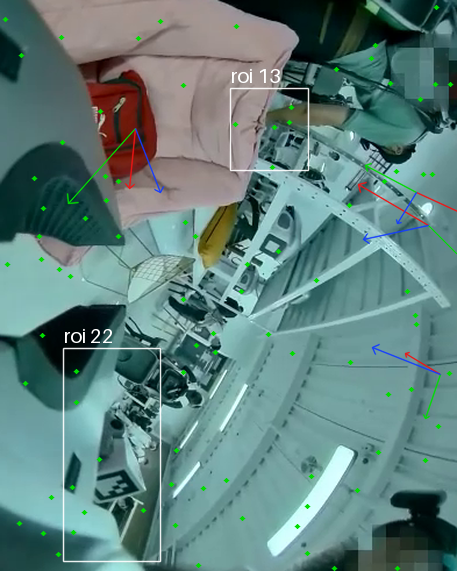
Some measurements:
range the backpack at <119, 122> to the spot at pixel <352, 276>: 168.2 cm
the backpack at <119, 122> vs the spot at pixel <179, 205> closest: The backpack at <119, 122>
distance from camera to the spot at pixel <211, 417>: 389.1 cm
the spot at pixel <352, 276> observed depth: 130.0 cm
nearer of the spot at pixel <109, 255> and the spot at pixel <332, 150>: The spot at pixel <332, 150>
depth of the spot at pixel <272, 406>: 291.4 cm
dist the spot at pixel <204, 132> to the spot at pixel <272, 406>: 378.5 cm
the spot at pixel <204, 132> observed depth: 43.7 cm
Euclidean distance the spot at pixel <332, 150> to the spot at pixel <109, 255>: 177.4 cm
